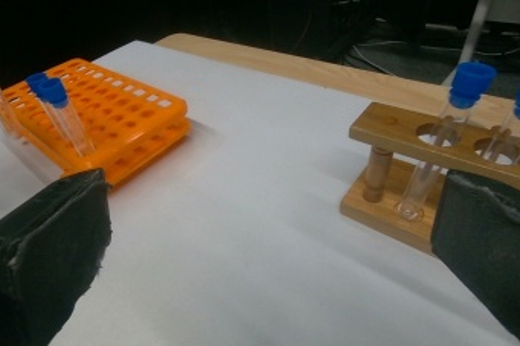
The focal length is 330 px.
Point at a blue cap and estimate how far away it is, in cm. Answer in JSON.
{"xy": [475, 75], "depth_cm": 15.8}
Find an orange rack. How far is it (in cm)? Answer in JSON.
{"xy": [131, 115], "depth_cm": 33.1}
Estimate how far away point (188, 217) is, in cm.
28.2
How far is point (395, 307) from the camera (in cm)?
20.3
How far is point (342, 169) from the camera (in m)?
0.297
